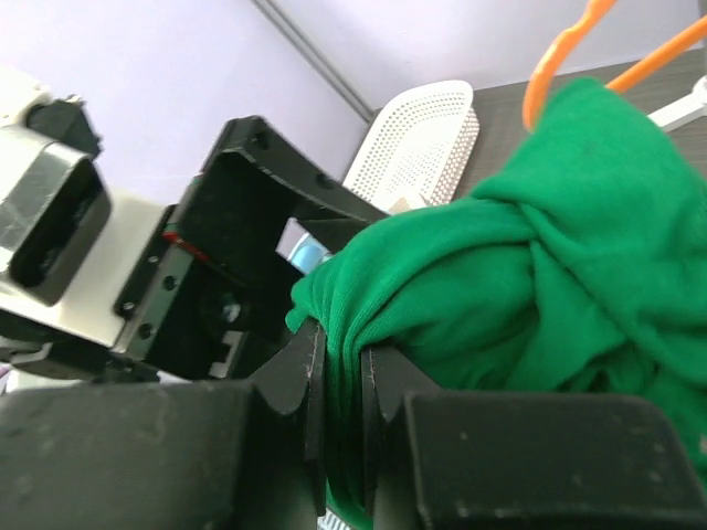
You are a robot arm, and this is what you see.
Calculate the distance from pixel (x=497, y=85) to pixel (x=571, y=181). Use mm. Digits only.
Answer:
843
How far is pixel (x=299, y=17) from me, looking through this camera (mm)? Digits only.
Answer:
937
How far is pixel (x=310, y=347) from where the picture was taken (mm)? Digits only.
Answer:
104
Which lies at a shorter distance from the camera: pixel (x=458, y=192) or pixel (x=400, y=78)?
Answer:
pixel (x=458, y=192)
Depth to pixel (x=497, y=85), please. Use mm. Digits only.
Answer:
870
distance camera pixel (x=571, y=181)
Use mm. Digits only.
Answer:
131
Estimate the real-world distance between pixel (x=299, y=17) and pixel (x=458, y=192). Use mm. Digits only.
Answer:
530
